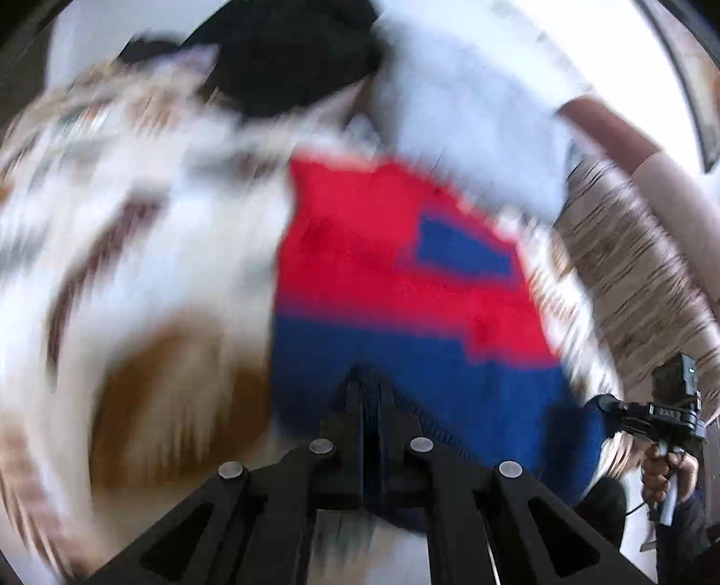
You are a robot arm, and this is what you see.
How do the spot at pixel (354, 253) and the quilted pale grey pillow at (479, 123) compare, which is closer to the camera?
the spot at pixel (354, 253)
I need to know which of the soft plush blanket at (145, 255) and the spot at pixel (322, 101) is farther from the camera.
the spot at pixel (322, 101)
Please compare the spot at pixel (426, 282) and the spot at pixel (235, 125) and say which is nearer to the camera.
the spot at pixel (426, 282)
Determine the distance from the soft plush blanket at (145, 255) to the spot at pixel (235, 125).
294 millimeters
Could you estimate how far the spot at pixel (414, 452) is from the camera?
70 millimeters
